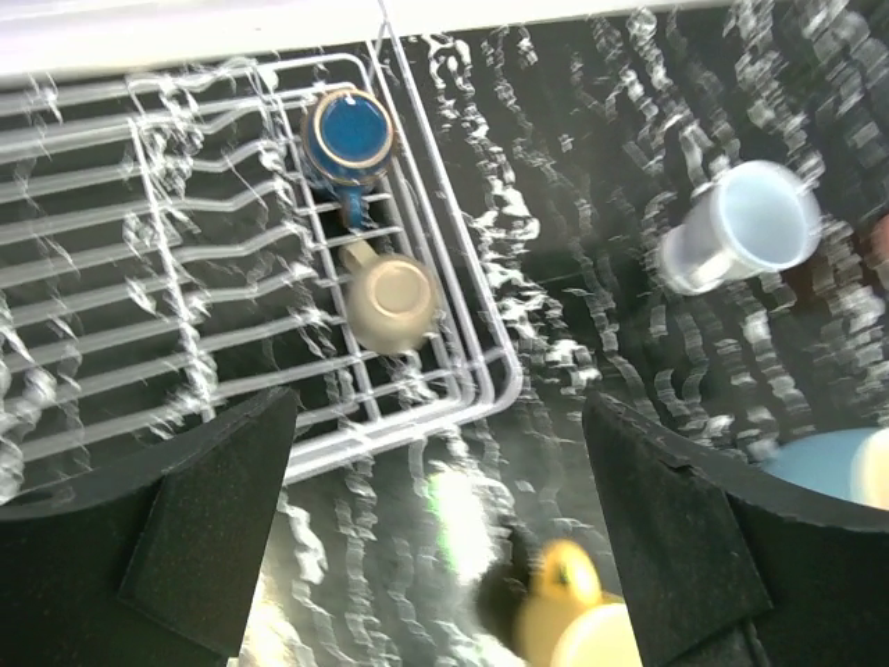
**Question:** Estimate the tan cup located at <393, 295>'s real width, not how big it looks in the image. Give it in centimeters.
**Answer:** Approximately 6.0 centimetres.

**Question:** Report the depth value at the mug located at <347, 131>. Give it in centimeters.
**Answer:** Approximately 34.8 centimetres.

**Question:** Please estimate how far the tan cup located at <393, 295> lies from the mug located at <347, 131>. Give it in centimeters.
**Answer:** Approximately 10.9 centimetres.

